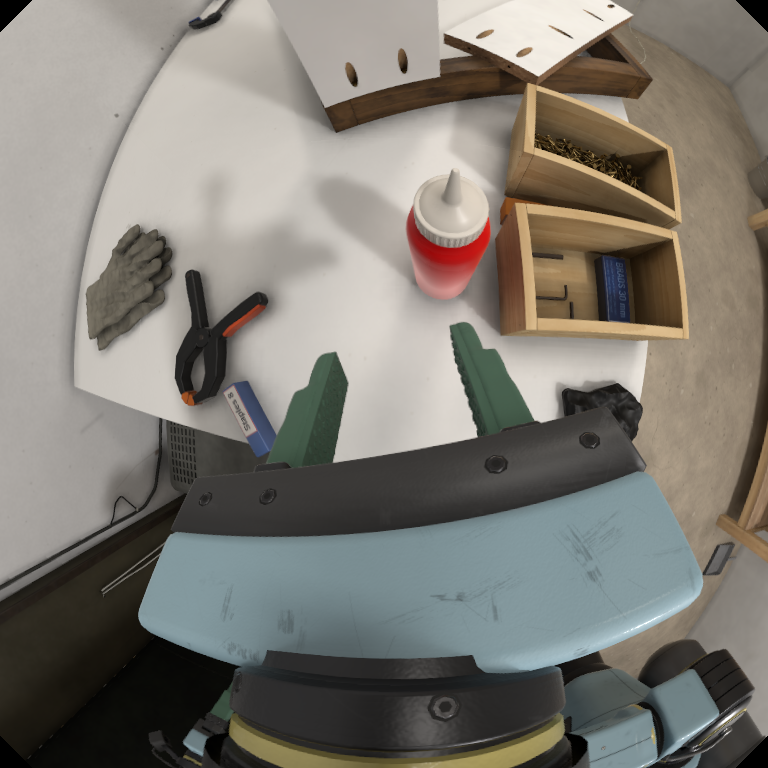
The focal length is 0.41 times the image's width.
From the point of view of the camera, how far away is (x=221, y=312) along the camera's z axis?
1.087ft

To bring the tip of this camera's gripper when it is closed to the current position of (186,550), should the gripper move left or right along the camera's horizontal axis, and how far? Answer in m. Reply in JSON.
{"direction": "left", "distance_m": 0.051}

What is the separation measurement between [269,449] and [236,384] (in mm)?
77

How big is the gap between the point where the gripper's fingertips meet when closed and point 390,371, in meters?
0.16

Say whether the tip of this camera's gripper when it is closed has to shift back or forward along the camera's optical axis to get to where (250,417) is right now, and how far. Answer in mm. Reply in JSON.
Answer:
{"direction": "forward", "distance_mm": 153}

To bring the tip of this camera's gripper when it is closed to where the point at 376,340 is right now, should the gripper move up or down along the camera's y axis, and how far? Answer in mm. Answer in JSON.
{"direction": "up", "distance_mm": 29}

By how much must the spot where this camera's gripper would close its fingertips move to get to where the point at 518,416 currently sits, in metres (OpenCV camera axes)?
(0.032, 0.023, -0.070)

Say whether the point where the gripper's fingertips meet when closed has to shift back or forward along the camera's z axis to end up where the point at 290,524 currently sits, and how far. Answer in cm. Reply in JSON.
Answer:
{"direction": "back", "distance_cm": 9.4}

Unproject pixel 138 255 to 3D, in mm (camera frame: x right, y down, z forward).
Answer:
(-346, -181, 321)

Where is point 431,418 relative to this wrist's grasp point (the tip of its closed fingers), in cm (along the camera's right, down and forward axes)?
(4.1, 4.8, 15.6)

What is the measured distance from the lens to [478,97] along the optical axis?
0.26 meters

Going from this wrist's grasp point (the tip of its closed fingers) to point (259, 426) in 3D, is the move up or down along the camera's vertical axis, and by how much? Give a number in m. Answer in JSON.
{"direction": "down", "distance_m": 0.059}

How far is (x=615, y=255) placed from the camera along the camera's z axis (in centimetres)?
25.1

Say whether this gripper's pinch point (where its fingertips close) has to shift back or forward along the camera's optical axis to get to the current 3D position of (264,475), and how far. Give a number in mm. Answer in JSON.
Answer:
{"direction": "back", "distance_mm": 80}

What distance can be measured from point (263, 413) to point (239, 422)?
0.03 metres

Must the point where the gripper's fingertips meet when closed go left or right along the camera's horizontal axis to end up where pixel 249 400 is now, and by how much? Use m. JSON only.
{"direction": "left", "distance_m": 0.151}

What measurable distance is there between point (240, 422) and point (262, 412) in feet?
0.10

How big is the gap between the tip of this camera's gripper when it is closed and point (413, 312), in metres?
0.16

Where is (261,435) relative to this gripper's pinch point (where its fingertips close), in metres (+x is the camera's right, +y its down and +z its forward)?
(-0.133, 0.067, 0.154)

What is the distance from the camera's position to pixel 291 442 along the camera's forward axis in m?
0.10
